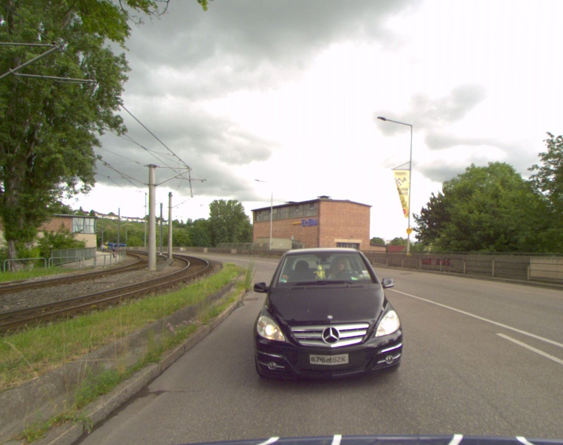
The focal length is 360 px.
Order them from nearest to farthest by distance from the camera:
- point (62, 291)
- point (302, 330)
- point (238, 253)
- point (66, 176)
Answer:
point (302, 330) → point (62, 291) → point (66, 176) → point (238, 253)

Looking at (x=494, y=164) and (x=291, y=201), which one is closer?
(x=494, y=164)

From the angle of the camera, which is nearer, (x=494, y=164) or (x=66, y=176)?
(x=66, y=176)

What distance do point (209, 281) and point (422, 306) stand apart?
385 inches

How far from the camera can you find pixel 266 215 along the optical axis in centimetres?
7092

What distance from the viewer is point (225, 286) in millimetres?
13571

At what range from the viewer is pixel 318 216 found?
182 ft

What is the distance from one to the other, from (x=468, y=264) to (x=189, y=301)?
1311 centimetres

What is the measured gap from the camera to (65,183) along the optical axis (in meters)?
27.7

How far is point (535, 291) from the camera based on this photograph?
1087 cm

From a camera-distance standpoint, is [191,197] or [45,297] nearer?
[45,297]

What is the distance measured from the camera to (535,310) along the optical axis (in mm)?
7855

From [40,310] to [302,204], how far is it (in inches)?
1969

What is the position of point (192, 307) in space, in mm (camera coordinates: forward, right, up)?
(8654, -1968, -2018)

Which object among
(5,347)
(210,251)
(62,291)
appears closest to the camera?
(5,347)

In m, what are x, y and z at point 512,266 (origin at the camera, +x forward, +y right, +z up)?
(12.91, 9.34, -1.73)

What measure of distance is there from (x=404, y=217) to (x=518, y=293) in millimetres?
14978

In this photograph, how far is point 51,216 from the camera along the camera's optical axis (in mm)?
25116

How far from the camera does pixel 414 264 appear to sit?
830 inches

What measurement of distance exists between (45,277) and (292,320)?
789 inches

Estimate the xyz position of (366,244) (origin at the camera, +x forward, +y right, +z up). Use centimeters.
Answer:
(5919, 1497, -381)

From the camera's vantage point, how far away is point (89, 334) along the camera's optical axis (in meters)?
6.21

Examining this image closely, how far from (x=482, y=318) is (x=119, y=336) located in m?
7.17
